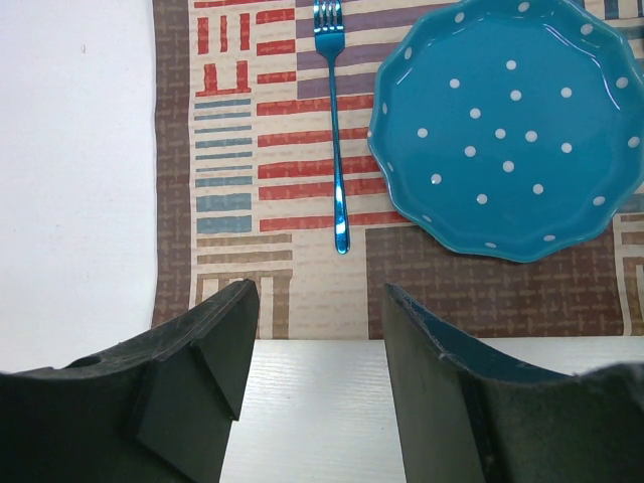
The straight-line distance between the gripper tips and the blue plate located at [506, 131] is 22 cm.
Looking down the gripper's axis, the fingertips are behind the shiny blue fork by 24 cm.
